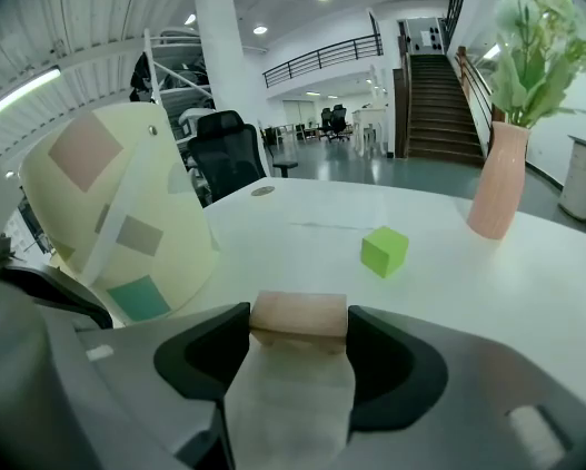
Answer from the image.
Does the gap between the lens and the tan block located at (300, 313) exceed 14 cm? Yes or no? no
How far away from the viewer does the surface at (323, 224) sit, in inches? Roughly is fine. 9 in
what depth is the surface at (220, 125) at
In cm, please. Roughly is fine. 101 cm
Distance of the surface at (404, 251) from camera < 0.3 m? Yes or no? yes
